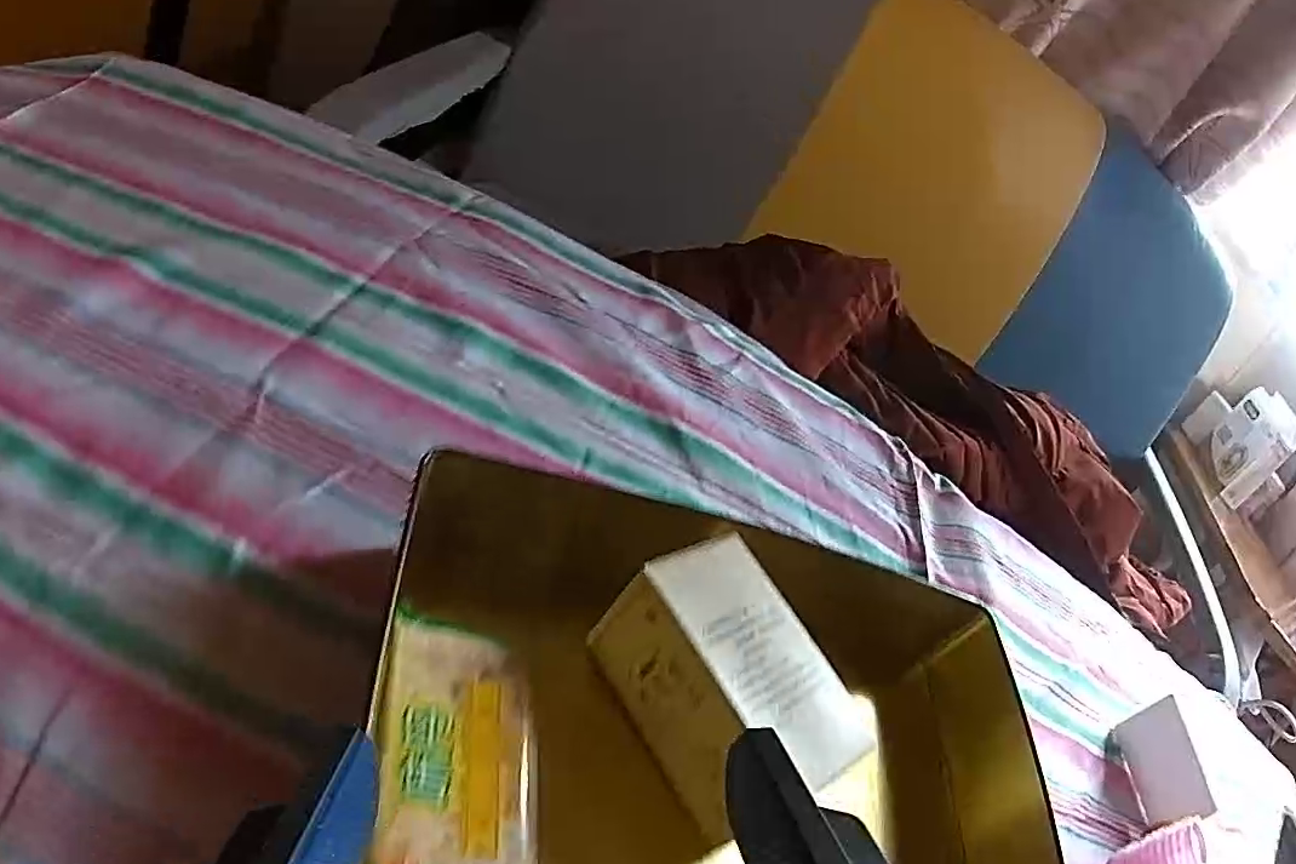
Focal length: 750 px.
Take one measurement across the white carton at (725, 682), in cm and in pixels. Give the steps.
Physical size ~ 7.1 cm
Opposite edges: (644, 739), (804, 627)
Size in pixels = sqrt((804 - 644)**2 + (739 - 627)**2) = 195 px
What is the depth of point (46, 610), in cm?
21.3
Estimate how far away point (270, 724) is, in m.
0.226
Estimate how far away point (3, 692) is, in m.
0.190
